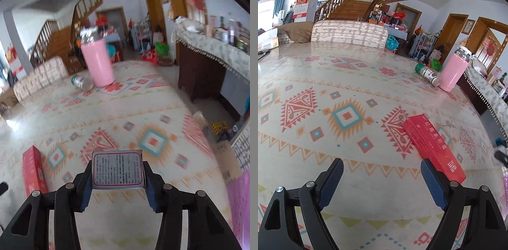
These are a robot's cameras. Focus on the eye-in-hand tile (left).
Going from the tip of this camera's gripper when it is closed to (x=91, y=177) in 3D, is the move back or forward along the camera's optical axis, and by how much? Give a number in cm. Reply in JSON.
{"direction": "back", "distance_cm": 3.6}

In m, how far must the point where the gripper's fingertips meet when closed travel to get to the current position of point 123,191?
0.049

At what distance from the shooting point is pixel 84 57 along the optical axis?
281 millimetres

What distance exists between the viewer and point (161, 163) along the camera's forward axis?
6.38 inches

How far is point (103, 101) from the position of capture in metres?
0.291

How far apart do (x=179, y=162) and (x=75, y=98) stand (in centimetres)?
32.6

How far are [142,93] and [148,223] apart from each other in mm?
269

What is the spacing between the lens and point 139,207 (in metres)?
0.124

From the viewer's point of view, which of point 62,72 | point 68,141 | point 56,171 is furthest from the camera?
point 62,72

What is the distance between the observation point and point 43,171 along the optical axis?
17.9 centimetres

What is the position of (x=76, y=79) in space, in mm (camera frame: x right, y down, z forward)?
(-161, -154, 353)

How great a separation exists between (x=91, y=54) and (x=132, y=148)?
0.261 metres

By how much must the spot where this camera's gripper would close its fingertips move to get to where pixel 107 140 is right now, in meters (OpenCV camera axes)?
(-0.024, -0.017, 0.080)

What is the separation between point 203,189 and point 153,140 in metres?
0.114

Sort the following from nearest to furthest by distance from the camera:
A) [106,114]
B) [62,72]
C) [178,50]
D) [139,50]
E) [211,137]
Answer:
[106,114], [62,72], [211,137], [178,50], [139,50]

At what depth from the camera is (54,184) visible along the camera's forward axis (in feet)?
0.519

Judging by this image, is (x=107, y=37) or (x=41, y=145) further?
(x=107, y=37)

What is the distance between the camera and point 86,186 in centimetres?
7.6

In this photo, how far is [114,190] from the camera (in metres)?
0.145

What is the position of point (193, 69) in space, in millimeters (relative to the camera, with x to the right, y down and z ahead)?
(774, -625, 1056)

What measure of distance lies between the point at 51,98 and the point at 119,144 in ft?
1.177

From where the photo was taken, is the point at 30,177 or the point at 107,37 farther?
the point at 107,37

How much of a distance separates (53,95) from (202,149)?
51.1cm

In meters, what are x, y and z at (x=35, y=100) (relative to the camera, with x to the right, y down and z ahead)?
(-0.426, -0.128, 0.438)

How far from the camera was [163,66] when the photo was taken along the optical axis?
225.6 cm

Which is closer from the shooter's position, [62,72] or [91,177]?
[91,177]

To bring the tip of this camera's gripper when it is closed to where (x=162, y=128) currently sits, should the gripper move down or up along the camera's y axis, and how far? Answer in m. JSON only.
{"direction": "up", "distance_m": 0.039}
